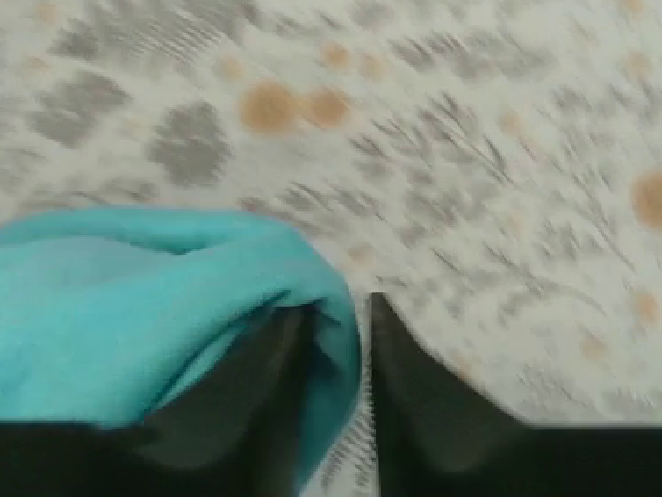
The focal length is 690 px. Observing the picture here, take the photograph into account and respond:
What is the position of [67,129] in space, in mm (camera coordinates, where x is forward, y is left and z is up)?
(489, 187, 85)

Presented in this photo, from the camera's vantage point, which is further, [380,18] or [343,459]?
[380,18]

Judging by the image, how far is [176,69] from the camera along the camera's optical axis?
0.485 meters

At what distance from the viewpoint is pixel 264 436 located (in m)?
0.076

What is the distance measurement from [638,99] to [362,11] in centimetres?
19.2

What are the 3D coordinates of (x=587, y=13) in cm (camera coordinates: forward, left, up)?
(44.8, -17.0, 15.6)

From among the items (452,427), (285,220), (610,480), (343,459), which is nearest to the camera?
(610,480)

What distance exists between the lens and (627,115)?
1.419 ft

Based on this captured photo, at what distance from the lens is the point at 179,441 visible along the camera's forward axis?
0.074 meters

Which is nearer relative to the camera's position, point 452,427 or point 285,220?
point 452,427

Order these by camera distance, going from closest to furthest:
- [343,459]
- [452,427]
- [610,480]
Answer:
[610,480] → [452,427] → [343,459]

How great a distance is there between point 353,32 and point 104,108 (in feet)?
0.604

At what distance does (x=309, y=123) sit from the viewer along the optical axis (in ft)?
1.519

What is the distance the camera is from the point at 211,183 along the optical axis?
46.6 centimetres

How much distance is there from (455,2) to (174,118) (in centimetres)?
20.9

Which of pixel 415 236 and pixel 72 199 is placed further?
pixel 72 199

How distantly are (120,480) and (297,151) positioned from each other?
1.411ft

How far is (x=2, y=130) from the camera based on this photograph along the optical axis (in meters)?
0.496

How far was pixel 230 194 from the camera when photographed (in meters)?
0.463

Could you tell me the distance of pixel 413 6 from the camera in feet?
1.532

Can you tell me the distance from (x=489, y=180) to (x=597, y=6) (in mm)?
140

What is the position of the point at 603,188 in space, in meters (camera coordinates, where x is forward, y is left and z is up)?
(0.427, -0.170, 0.037)
